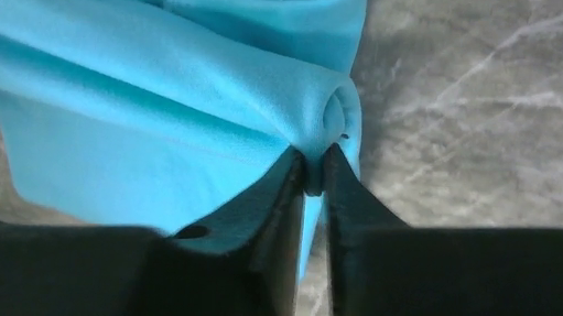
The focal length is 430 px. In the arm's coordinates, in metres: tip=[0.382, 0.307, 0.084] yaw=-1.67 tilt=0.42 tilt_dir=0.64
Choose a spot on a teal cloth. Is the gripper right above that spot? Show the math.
Teal cloth: pixel (163, 36)
Spot straight below the gripper: (315, 151)
Error right in the image ≈ -0.067 m
Error up in the image ≈ 0.026 m
Image right, in the arm's axes = (cos(yaw), sin(yaw)) = (cos(-1.67), sin(-1.67)) = (-0.099, -0.995)
Image up, in the arm's axes = (-sin(yaw), cos(yaw)) = (0.995, -0.099)
Move = error right · image right + error up · image up = -0.067 · (-0.099, -0.995) + 0.026 · (0.995, -0.099) = (0.033, 0.064) m
Goal = tip + move = (0.382, 0.307) + (0.033, 0.064) = (0.415, 0.371) m
Distance to move = √(0.033² + 0.064²) = 0.072 m
Lined up (within 0.02 m)? 0.072 ≥ 0.02, so no
